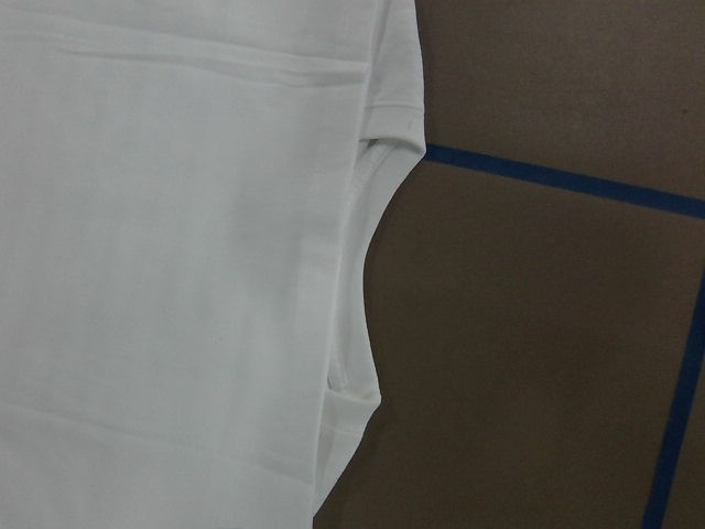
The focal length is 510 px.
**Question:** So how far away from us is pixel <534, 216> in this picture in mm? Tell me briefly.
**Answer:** The distance from the camera to pixel <534, 216> is 287mm.

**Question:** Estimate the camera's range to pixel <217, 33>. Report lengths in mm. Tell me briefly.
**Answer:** The distance from the camera to pixel <217, 33> is 319mm.

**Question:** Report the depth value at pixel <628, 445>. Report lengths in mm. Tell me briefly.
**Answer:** Looking through the camera, pixel <628, 445> is about 273mm away.

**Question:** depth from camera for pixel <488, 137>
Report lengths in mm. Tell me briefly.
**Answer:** Pixel <488, 137> is at a depth of 294mm.

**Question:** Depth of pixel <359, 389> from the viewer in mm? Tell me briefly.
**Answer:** The camera is separated from pixel <359, 389> by 291mm.

